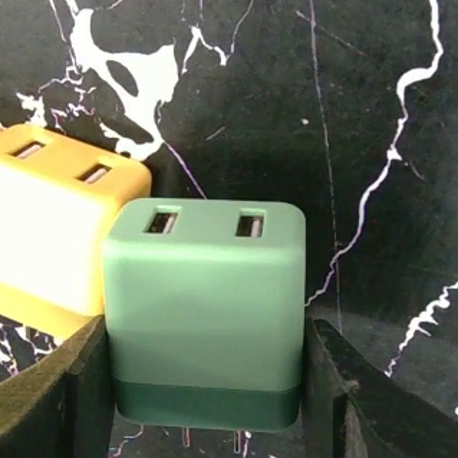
Prompt: How wide is the green socket cube at (x=201, y=257) from the gripper's point of view in centimeters? Digits only.
Response: 4.0

Prompt: Guess how far the green socket cube at (x=201, y=257) is from the lens. Use centimeters. Digits only.
Response: 11.9

